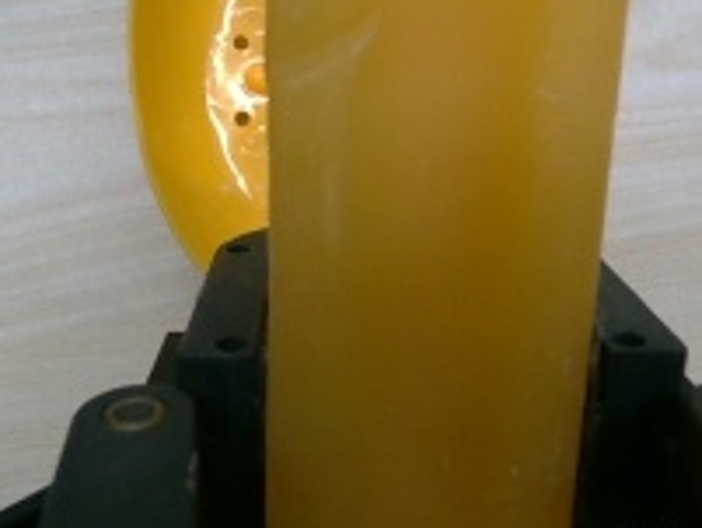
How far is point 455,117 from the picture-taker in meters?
0.06

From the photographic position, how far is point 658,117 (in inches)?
9.22

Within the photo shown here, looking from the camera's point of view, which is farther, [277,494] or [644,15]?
[644,15]

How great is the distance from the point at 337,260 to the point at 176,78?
4.68 inches

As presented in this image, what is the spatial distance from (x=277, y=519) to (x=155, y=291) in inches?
6.10

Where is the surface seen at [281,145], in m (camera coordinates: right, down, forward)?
(-0.006, -0.010, 0.066)

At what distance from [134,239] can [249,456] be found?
6.12 inches

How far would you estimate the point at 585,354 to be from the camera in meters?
0.07

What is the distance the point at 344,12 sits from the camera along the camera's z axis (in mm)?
62

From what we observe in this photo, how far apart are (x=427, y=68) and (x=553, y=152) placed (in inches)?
0.52

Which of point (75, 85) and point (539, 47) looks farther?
point (75, 85)

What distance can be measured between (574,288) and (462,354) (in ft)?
0.04

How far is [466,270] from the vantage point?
6.8 cm

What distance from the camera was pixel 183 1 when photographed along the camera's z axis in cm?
17.0

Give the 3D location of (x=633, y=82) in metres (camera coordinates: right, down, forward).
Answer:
(0.087, -0.056, 0.234)

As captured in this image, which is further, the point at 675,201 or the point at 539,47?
the point at 675,201

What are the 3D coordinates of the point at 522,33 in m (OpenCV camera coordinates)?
(0.014, -0.019, 0.063)

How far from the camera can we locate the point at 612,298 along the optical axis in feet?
0.29

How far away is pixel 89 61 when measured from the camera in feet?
0.73

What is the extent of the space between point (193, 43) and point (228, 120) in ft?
0.06

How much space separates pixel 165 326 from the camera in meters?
0.22
